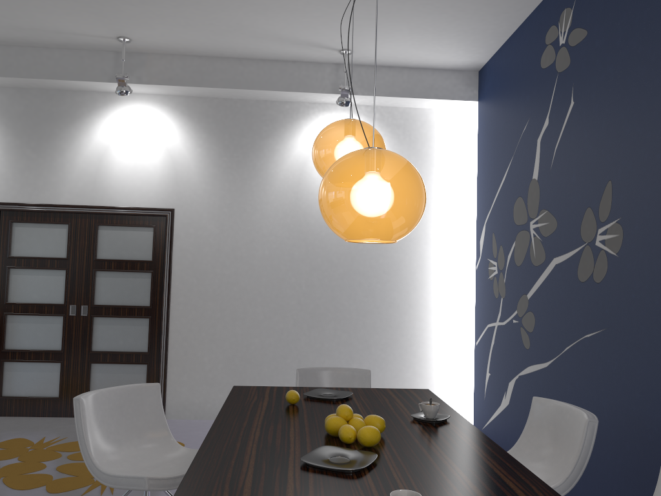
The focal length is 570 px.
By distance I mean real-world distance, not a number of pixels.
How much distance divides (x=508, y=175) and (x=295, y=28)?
2169 mm

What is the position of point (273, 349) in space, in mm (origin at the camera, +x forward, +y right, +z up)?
(5676, -566, -1008)

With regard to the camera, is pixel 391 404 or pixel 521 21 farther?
pixel 521 21

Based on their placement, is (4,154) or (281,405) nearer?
(281,405)

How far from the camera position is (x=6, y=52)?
5.36 metres

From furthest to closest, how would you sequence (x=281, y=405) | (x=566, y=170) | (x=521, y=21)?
(x=521, y=21), (x=566, y=170), (x=281, y=405)

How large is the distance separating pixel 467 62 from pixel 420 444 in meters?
4.23

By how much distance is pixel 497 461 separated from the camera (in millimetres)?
1995

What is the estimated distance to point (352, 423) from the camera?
2245 mm

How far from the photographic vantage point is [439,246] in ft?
19.2

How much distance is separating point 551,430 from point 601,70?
2080 mm

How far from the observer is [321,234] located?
577 centimetres

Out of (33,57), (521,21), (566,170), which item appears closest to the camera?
(566,170)

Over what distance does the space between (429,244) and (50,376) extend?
3.95 meters

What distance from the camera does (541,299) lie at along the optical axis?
406 cm

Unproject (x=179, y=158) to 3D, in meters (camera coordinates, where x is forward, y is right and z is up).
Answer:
(5.72, -1.51, 0.89)

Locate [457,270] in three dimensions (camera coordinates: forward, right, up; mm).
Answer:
(5844, 1302, -227)

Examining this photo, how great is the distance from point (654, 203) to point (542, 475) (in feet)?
4.73

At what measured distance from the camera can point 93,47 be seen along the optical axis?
5.34 meters

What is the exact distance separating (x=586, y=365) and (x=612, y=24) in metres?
1.99

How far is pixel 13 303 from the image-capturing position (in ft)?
18.2

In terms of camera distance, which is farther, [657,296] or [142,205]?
[142,205]

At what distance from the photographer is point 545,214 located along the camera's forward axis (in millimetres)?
4058
